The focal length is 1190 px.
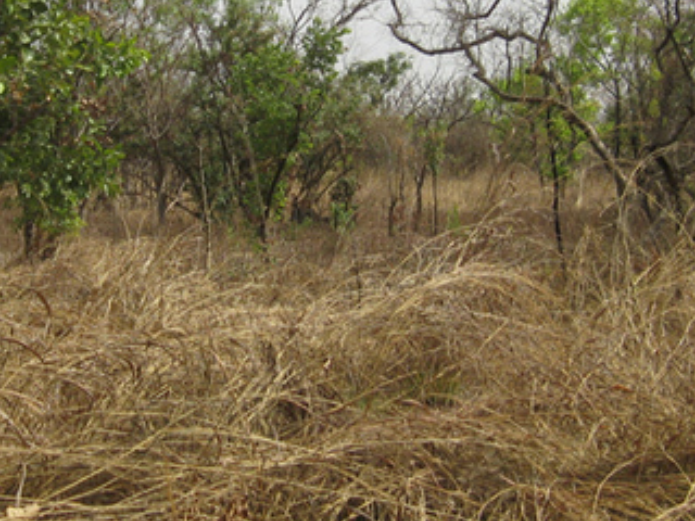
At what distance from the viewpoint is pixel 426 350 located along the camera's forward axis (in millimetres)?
5783

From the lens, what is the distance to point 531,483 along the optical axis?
166 inches

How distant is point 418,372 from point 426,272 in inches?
49.8

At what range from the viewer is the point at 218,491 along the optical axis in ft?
12.7

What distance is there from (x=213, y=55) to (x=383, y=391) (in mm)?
7599

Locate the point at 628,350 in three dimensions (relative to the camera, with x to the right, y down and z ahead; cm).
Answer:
(124, 39, 548)

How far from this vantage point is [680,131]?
11.5 m

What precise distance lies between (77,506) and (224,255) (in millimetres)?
5160

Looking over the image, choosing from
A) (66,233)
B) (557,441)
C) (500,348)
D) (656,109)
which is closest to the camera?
(557,441)

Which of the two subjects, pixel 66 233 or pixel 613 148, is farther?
pixel 613 148

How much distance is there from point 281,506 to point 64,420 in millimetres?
925

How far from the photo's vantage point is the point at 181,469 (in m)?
3.94

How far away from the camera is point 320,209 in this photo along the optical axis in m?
13.8

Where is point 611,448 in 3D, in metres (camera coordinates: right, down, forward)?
(0.98, 0.70, 4.65)

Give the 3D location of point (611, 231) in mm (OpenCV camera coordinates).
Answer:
(1785, -214, 8300)

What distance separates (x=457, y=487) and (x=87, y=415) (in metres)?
1.37

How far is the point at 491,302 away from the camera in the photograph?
6.48 meters

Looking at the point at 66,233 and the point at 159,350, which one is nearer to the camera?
the point at 159,350

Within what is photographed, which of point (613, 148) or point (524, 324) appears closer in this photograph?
point (524, 324)

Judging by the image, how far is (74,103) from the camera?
19.5 ft

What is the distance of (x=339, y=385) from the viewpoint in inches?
213

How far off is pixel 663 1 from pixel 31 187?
6.90m

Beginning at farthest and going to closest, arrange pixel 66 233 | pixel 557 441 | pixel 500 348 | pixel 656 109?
pixel 656 109 → pixel 66 233 → pixel 500 348 → pixel 557 441
